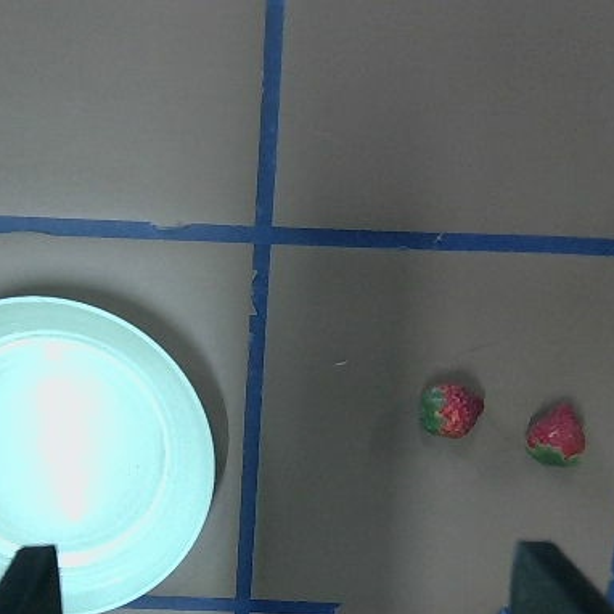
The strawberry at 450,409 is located 0.289 metres from the end effector's fingertips.
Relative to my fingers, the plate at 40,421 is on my left.
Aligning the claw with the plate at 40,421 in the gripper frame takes 0.130 metres left and 0.045 metres down.
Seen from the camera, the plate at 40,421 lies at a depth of 0.449 metres.
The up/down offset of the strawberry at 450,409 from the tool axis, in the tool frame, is 0.031 metres down.
